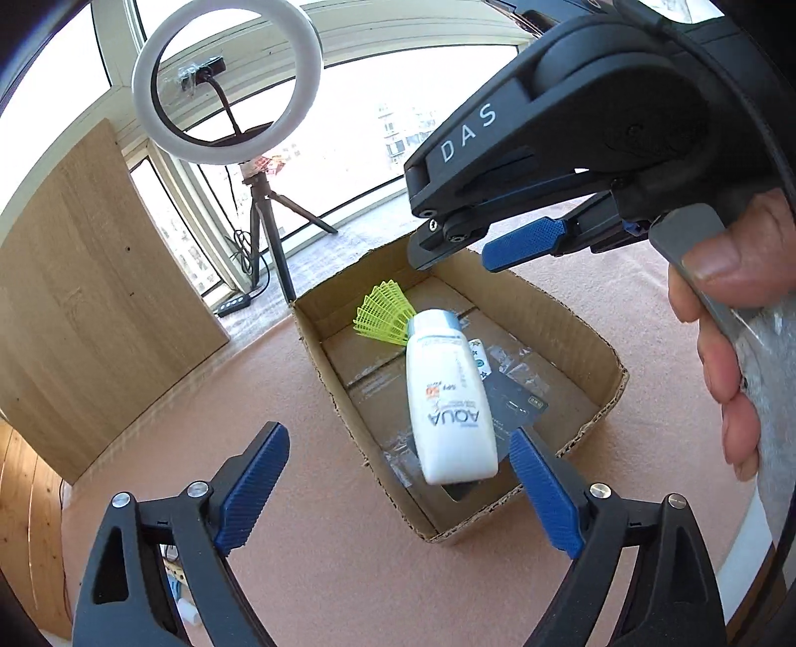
Pulling the cardboard box located at 535,340 to centre it in the picture: is the leading edge its right or left side?
Answer:
left
Which vertical edge of the picture, right or left, is nearest to the cardboard box located at 535,340?
Answer:
right
